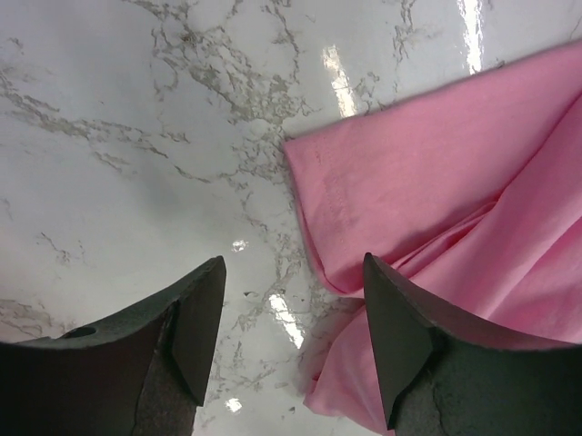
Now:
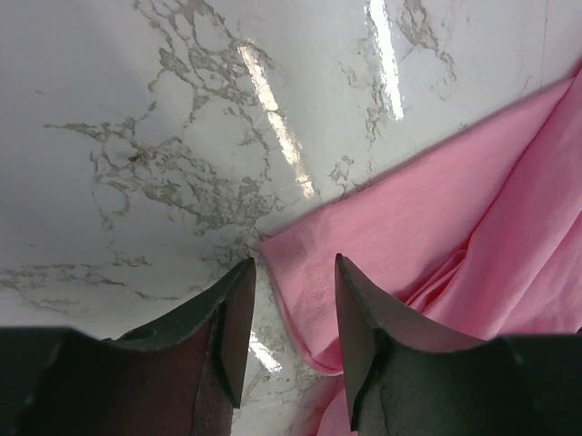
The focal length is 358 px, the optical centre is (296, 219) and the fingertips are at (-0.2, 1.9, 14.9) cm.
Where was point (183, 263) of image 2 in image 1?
[216, 148]
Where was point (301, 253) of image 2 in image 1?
[322, 163]
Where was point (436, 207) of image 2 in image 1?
[466, 146]
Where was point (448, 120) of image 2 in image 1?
[483, 52]
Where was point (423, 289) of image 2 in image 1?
[446, 232]
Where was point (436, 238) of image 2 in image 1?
[464, 181]
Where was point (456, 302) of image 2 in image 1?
[478, 249]
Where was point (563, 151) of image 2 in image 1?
out of view
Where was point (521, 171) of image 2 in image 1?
[566, 122]
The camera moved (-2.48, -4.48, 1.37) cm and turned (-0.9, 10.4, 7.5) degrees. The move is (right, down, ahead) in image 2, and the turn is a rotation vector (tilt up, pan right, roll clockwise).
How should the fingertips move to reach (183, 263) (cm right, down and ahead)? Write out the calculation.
In image 1: (216, 148)
Lens distortion: small
With the camera's turn undone = (216, 148) rotated by (0.9, -10.4, -7.5) degrees = (134, 154)
Parallax in y = 154 − 263 = -109 px
Pixels from centre = 154 − 219 = -65 px
Depth = (focal length × move down − pixels from centre × move ahead) ÷ parallax = (358 × (-4.48) − (-65) × 1.37) ÷ (-109) = (-1603.84 − (-89.05)) ÷ (-109) = -1514.79 ÷ (-109) = 13.9 cm
Right of the camera = (x − centre x) × depth ÷ focal length = (183 − 296) × 13.9 ÷ 358 = -4.4 cm
Down from the camera = (y − centre y) × depth ÷ focal length = (263 − 219) × 13.9 ÷ 358 = 1.7 cm
Offset = (right, down, depth) − fingertips = (-4.4, 1.7, 13.9) − (-0.2, 1.9, 14.9) = (-4.2, -0.2, -1.0) cm
Between the fingers? maybe
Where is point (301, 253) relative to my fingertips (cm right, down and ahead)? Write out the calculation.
In image 1: (322, 163)
Lens distortion: small
With the camera's turn undone = (322, 163) rotated by (0.9, -10.4, -7.5) degrees = (249, 158)
Parallax in y = 158 − 253 = -95 px
Pixels from centre = 158 − 219 = -61 px
Depth = (focal length × move down − pixels from centre × move ahead) ÷ parallax = (358 × (-4.48) − (-61) × 1.37) ÷ (-95) = (-1603.84 − (-83.57)) ÷ (-95) = -1520.27 ÷ (-95) = 16.0 cm
Right of the camera = (x − centre x) × depth ÷ focal length = (301 − 296) × 16.0 ÷ 358 = 0.2 cm
Down from the camera = (y − centre y) × depth ÷ focal length = (253 − 219) × 16.0 ÷ 358 = 1.5 cm
Offset = (right, down, depth) − fingertips = (0.2, 1.5, 16.0) − (-0.2, 1.9, 14.9) = (0.4, -0.4, 1.1) cm
Between the fingers? maybe
